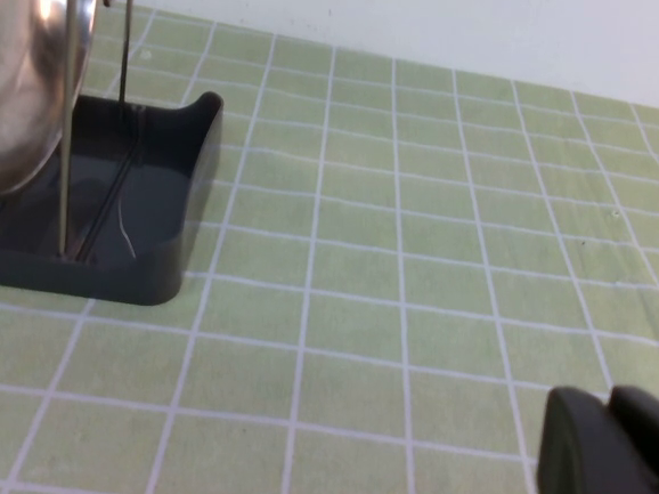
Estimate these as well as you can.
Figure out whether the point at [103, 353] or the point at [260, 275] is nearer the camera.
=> The point at [103, 353]
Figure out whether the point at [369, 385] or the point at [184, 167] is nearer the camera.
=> The point at [369, 385]
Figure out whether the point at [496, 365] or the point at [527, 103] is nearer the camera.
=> The point at [496, 365]
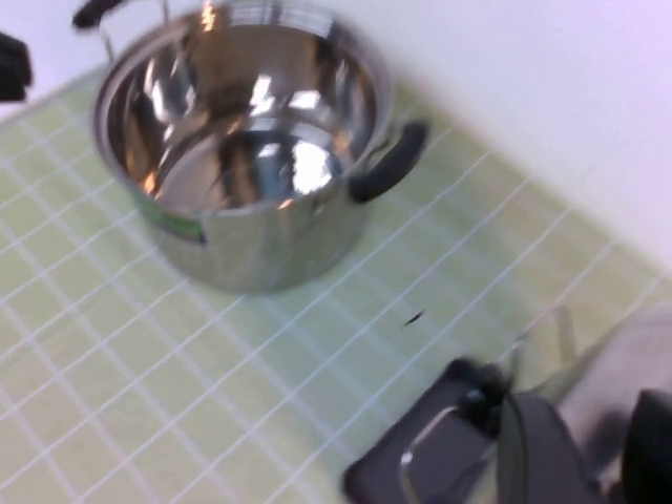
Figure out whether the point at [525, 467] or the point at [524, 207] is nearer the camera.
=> The point at [525, 467]
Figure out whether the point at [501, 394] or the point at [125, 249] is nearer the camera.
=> The point at [501, 394]
